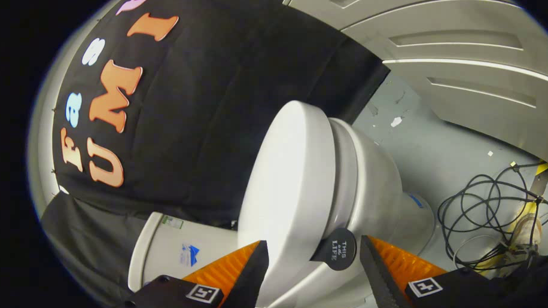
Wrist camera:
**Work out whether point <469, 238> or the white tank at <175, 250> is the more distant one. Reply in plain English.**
The white tank at <175, 250> is further away.

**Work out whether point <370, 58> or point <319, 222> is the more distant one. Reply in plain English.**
Point <370, 58> is further away.

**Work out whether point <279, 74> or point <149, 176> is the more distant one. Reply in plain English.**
Point <149, 176> is further away.

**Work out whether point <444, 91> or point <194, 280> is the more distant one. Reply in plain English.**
Point <444, 91> is further away.

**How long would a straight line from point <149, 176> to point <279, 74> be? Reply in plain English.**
About 1041 mm.

